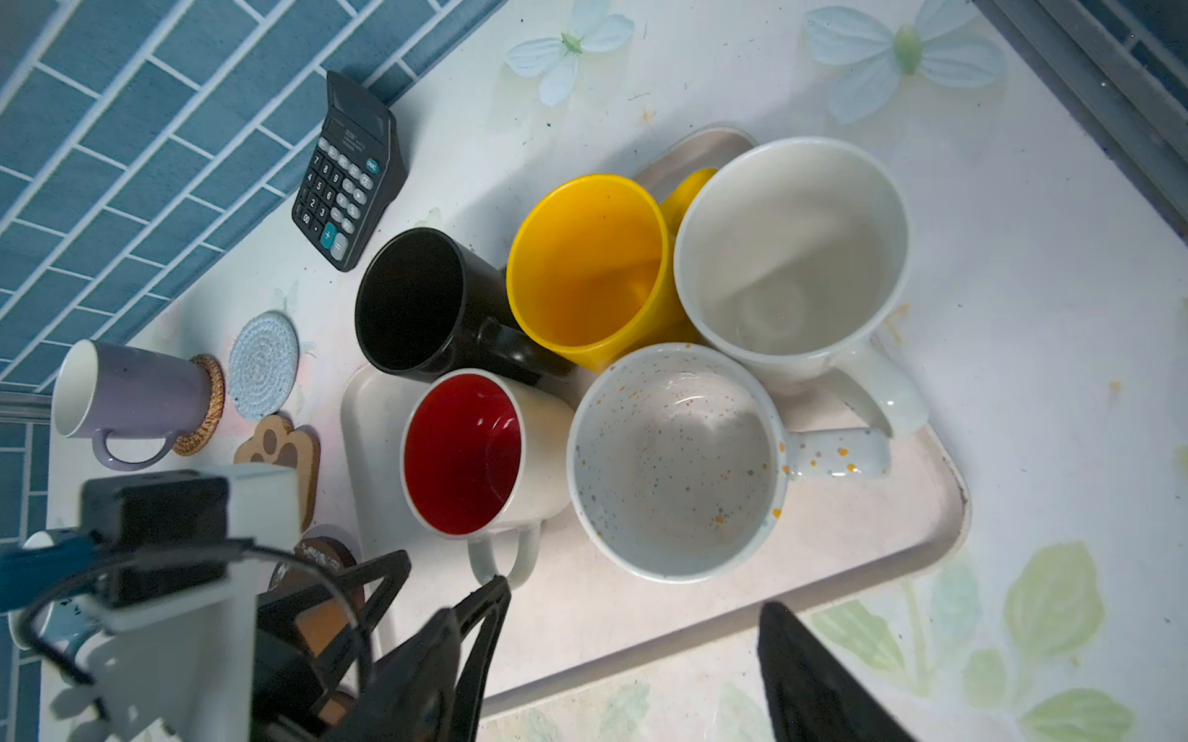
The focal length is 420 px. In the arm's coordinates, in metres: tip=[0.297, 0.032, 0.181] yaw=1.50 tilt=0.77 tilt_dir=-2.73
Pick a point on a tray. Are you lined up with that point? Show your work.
Tray: at (596, 622)
Going straight down, the gripper lands at: (717, 534)
Error right in the picture ≈ -0.078 m
Error up in the picture ≈ -0.052 m
Picture right, in the arm's axes = (cos(yaw), sin(yaw)) = (cos(1.50), sin(1.50)) = (0.071, 0.997)
Picture up, in the arm's axes = (-sin(yaw), cos(yaw)) = (-0.997, 0.071)
Move = error right * picture right + error up * picture up = -0.078 * (0.071, 0.997) + (-0.052) * (-0.997, 0.071) = (0.046, -0.081) m
Goal = tip + move = (0.297, 0.032) + (0.046, -0.081) = (0.343, -0.049) m
Distance to move = sqrt(0.046^2 + (-0.081)^2) = 0.093 m
Lined up (within 0.02 m)? 0.093 >= 0.02, so no
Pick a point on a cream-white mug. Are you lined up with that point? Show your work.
Cream-white mug: at (757, 227)
Going straight down, the gripper lands at: (717, 534)
Error right in the picture ≈ 0.037 m
Error up in the picture ≈ 0.142 m
Picture right, in the arm's axes = (cos(yaw), sin(yaw)) = (cos(1.50), sin(1.50)) = (0.071, 0.997)
Picture up, in the arm's axes = (-sin(yaw), cos(yaw)) = (-0.997, 0.071)
Move = error right * picture right + error up * picture up = 0.037 * (0.071, 0.997) + 0.142 * (-0.997, 0.071) = (-0.139, 0.047) m
Goal = tip + move = (0.297, 0.032) + (-0.139, 0.047) = (0.158, 0.079) m
Distance to move = sqrt((-0.139)^2 + 0.047^2) = 0.147 m
Lined up (within 0.02 m)? 0.147 >= 0.02, so no
